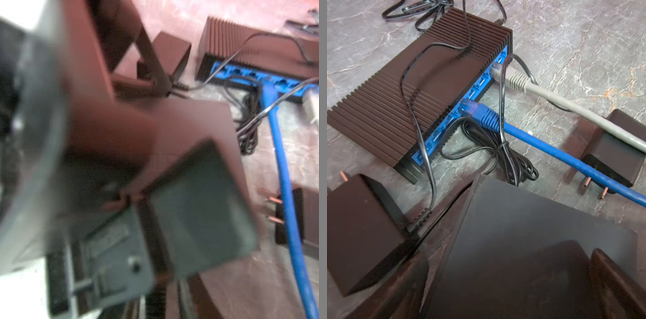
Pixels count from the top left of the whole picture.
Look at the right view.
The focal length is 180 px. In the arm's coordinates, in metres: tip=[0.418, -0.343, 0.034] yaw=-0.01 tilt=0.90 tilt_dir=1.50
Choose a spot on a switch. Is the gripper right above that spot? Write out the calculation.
Switch: at (379, 105)
Going straight down, the gripper lands at: (503, 259)
Error right in the image ≈ -0.086 m
Error up in the image ≈ 0.089 m
Image right, in the arm's axes = (cos(yaw), sin(yaw)) = (cos(-0.01), sin(-0.01)) = (1.000, -0.010)
Image up, in the arm's axes = (-sin(yaw), cos(yaw)) = (0.010, 1.000)
Move = error right × image right + error up × image up = -0.086 × (1.000, -0.010) + 0.089 × (0.010, 1.000) = (-0.085, 0.090) m
Goal = tip + move = (0.418, -0.343) + (-0.085, 0.090) = (0.333, -0.253) m
Distance to move = √((-0.085)² + 0.090²) = 0.124 m
Lined up (within 0.02 m)? 0.124 ≥ 0.02, so no
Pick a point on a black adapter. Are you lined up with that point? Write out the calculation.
Black adapter: at (351, 234)
Going straight down, the gripper lands at: (503, 259)
Error right in the image ≈ -0.082 m
Error up in the image ≈ 0.013 m
Image right, in the arm's axes = (cos(yaw), sin(yaw)) = (cos(-0.01), sin(-0.01)) = (1.000, -0.010)
Image up, in the arm's axes = (-sin(yaw), cos(yaw)) = (0.010, 1.000)
Move = error right × image right + error up × image up = -0.082 × (1.000, -0.010) + 0.013 × (0.010, 1.000) = (-0.082, 0.014) m
Goal = tip + move = (0.418, -0.343) + (-0.082, 0.014) = (0.336, -0.329) m
Distance to move = √((-0.082)² + 0.014²) = 0.083 m
Lined up (within 0.02 m)? 0.083 ≥ 0.02, so no
